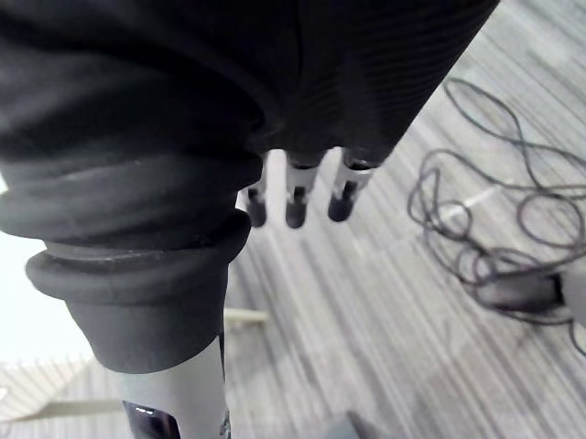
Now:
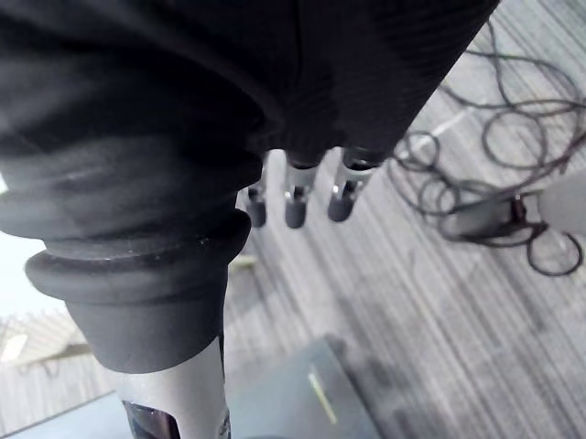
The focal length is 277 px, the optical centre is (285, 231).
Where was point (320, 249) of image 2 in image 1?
[343, 312]
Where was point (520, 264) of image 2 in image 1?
[567, 345]
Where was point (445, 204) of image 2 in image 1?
[480, 273]
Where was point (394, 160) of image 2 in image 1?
[422, 226]
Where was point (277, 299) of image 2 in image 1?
[290, 364]
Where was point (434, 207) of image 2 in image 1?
[468, 276]
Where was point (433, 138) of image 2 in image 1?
[465, 209]
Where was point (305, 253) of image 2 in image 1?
[326, 316]
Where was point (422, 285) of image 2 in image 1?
[459, 361]
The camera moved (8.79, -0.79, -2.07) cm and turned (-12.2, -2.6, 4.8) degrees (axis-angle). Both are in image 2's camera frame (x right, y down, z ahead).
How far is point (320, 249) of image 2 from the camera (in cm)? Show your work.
Match in image 1: (343, 312)
Lens distortion: small
Corrected for the turn = (343, 312) rotated by (12.2, 2.6, -4.8) degrees = (358, 246)
Disparity in x = 358 − 320 = 38 px
Pixels from centre = 358 − 285 = 73 px
Depth = (focal length × move right − pixels from centre × move ahead) ÷ disparity = (277 × 8.79 − 73 × (-2.07)) ÷ 38 = (2434.83 − (-151.11)) ÷ 38 = 2585.94 ÷ 38 = 68.1 cm
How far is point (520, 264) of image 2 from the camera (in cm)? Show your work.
Match in image 1: (567, 345)
Lens distortion: small
Corrected for the turn = (567, 345) rotated by (12.2, 2.6, -4.8) degrees = (583, 261)
Disparity in x = 583 − 520 = 63 px
Pixels from centre = 583 − 285 = 298 px
Depth = (focal length × move right − pixels from centre × move ahead) ÷ disparity = (277 × 8.79 − 298 × (-2.07)) ÷ 63 = (2434.83 − (-616.86)) ÷ 63 = 3051.69 ÷ 63 = 48.4 cm
